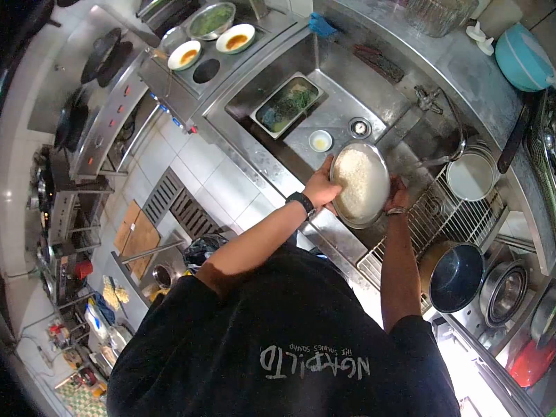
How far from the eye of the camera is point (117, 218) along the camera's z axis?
5.587 ft

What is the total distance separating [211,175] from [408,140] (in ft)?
4.15

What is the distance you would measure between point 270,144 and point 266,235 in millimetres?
639

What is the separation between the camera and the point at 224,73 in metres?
0.67

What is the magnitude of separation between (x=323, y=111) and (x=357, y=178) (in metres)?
0.49

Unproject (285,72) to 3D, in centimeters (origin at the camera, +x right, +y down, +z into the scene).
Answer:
(1.7, -58.2, 77.9)

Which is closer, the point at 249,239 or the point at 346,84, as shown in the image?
the point at 249,239

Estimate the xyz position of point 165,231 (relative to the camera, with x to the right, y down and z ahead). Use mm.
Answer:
(-957, 187, 1619)

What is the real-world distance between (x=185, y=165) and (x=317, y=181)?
1.40 metres

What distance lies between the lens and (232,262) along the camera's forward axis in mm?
378

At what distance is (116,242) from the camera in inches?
67.66

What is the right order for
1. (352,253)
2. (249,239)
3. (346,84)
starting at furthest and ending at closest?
(346,84), (352,253), (249,239)

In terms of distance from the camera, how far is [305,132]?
896 mm

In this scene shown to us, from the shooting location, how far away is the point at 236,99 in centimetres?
74.3

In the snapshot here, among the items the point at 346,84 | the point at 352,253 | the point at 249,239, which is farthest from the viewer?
the point at 346,84

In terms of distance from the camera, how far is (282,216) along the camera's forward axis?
1.353 feet

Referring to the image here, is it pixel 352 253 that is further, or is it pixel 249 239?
pixel 352 253

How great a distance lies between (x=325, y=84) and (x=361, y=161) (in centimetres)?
58.1

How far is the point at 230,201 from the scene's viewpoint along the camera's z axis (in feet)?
4.97

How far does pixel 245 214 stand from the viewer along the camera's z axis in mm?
1532

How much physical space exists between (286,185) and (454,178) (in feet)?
1.84

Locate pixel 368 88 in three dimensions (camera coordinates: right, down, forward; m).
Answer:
(0.360, -0.500, 0.721)
